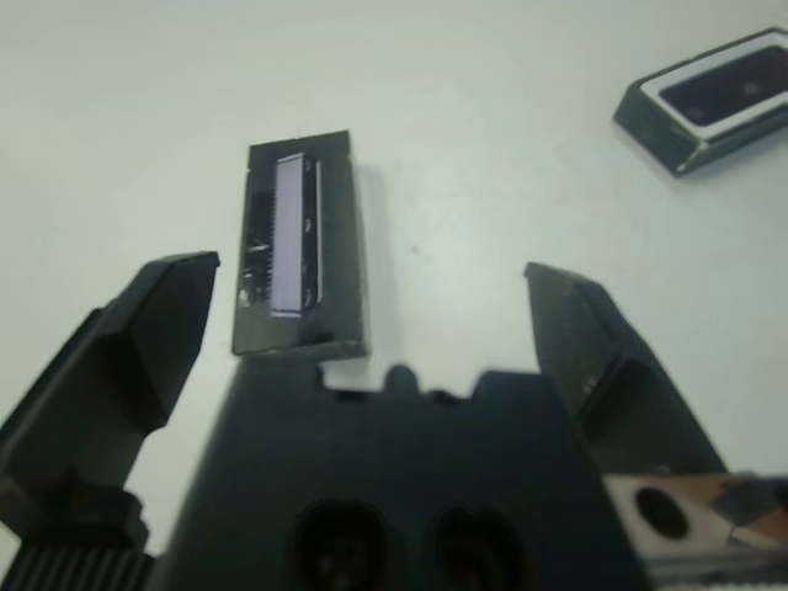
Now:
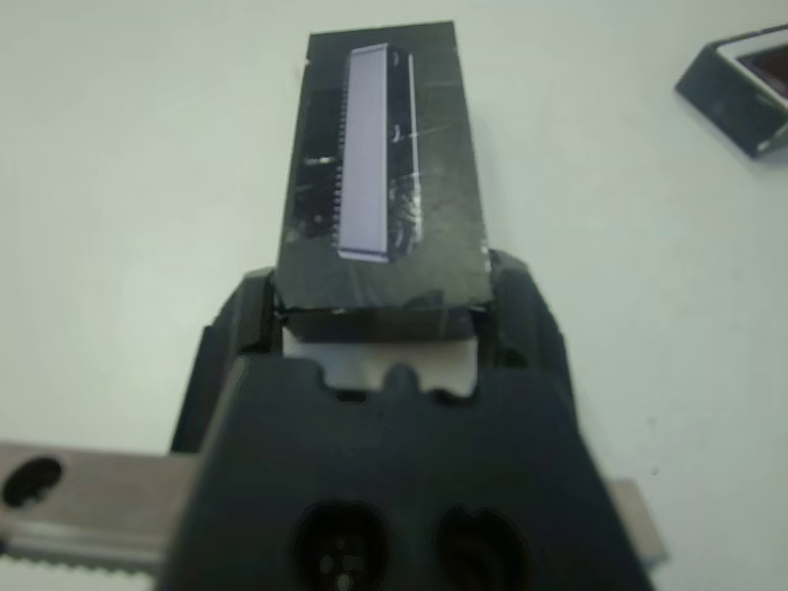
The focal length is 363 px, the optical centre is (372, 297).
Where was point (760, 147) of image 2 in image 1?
[679, 168]
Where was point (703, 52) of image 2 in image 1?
[629, 89]
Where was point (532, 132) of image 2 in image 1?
[485, 171]
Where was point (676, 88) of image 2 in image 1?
[613, 117]
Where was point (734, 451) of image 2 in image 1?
hidden
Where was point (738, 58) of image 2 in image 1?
[660, 92]
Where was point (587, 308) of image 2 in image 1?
[513, 316]
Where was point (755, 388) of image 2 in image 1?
hidden
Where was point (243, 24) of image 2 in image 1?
[257, 90]
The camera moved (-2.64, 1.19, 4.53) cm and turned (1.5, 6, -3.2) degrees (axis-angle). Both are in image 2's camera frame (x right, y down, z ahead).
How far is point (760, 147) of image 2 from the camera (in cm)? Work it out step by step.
Same point in image 1: (679, 168)
Lens distortion: too large to triangulate
Depth by eye ~ 14.1 cm
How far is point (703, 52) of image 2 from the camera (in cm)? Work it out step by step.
Same point in image 1: (629, 89)
Lens distortion: too large to triangulate
Depth by eye ~ 14.7 cm
